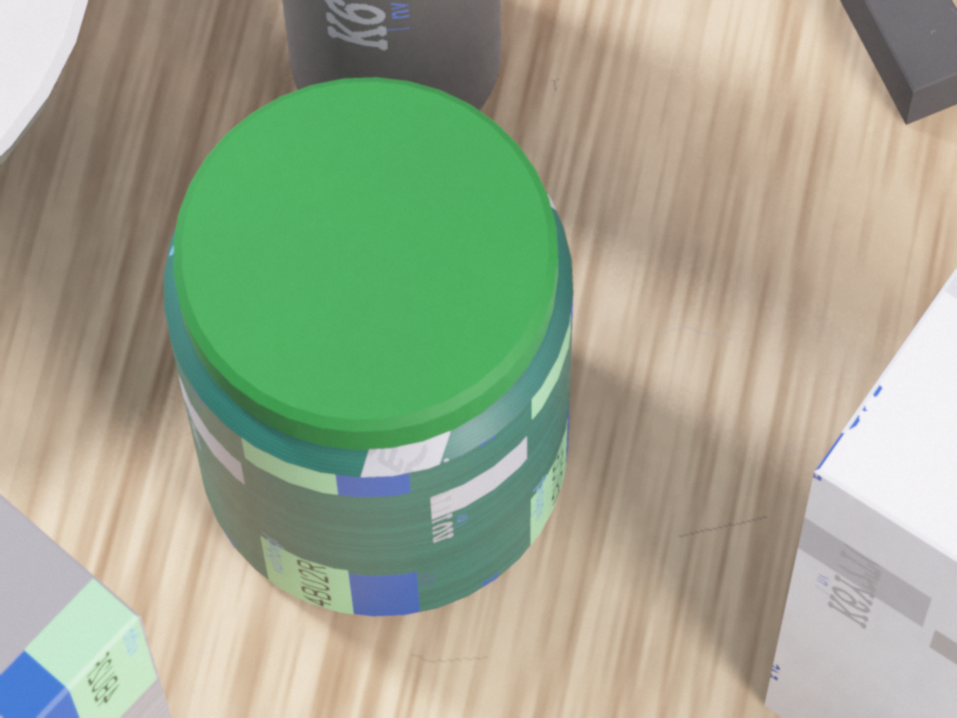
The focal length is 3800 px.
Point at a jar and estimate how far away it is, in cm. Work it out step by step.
Pixel: (373, 344)
Edges: (172, 347), (571, 347)
Size in pixels = 571 - 172 = 399 px
Physical size ≈ 8.6 cm
Distance = focal length · physical size / size in pixels = 3800 · 8.6 / 399 = 81.9 cm
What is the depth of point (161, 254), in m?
0.94
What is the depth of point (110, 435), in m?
0.92
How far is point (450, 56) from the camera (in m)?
0.91
